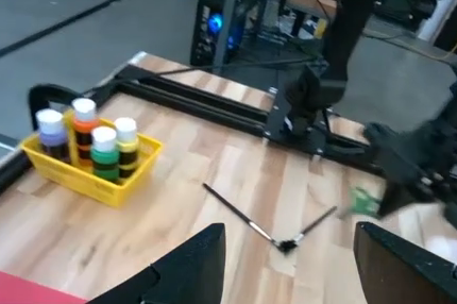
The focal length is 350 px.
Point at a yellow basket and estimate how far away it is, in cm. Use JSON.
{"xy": [74, 176], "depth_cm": 45.2}
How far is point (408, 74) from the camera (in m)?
3.69
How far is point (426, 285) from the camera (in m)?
0.07
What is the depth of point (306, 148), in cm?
67.8
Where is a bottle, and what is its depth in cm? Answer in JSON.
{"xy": [53, 137], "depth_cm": 44.1}
